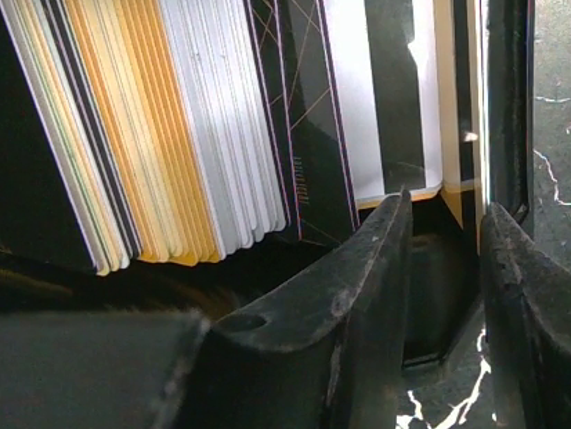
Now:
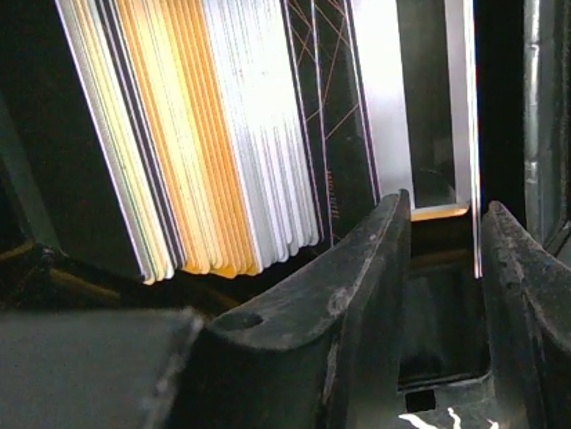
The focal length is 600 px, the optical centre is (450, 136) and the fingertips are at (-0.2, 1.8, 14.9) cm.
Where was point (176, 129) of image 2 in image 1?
[129, 116]
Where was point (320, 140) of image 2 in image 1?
[284, 126]
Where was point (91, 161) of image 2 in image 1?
[35, 151]
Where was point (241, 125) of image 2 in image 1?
[200, 111]
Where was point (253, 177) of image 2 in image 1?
[215, 165]
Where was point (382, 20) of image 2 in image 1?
[348, 4]
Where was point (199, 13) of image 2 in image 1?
out of view
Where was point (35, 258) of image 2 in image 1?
out of view
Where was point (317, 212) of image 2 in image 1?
[283, 198]
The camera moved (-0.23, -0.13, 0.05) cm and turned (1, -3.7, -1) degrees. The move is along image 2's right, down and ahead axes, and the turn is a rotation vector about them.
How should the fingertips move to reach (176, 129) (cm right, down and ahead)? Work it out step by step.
Same point in image 1: (129, 116)
Lens distortion: small
Corrected for the turn = (129, 116) rotated by (-1, 3.7, 1) degrees = (178, 122)
Parallax in y = 122 − 129 = -7 px, too small to triangulate
Depth ≈ 14.5 cm
Right of the camera = (x − centre x) × depth ÷ focal length = (176 − 450) × 14.5 ÷ 600 = -6.6 cm
Down from the camera = (y − centre y) × depth ÷ focal length = (129 − 136) × 14.5 ÷ 600 = -0.2 cm
Offset = (right, down, depth) − fingertips = (-6.6, -0.2, 14.5) − (-0.2, 1.8, 14.9) = (-6.4, -2.0, -0.4) cm
Would the fingertips close on that exact spot? no
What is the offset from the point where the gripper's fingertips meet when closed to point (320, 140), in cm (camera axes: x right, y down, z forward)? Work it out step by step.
Same point in image 1: (284, 126)
Lens distortion: small
Corrected for the turn = (284, 126) rotated by (-1, 3.7, 1) degrees = (325, 134)
Parallax in y = 134 − 140 = -6 px, too small to triangulate
Depth ≈ 15.0 cm
Right of the camera = (x − centre x) × depth ÷ focal length = (320 − 450) × 15.0 ÷ 600 = -3.2 cm
Down from the camera = (y − centre y) × depth ÷ focal length = (140 − 136) × 15.0 ÷ 600 = 0.1 cm
Offset = (right, down, depth) − fingertips = (-3.2, 0.1, 15.0) − (-0.2, 1.8, 14.9) = (-3.0, -1.7, 0.1) cm
Would the fingertips close on that exact spot? maybe
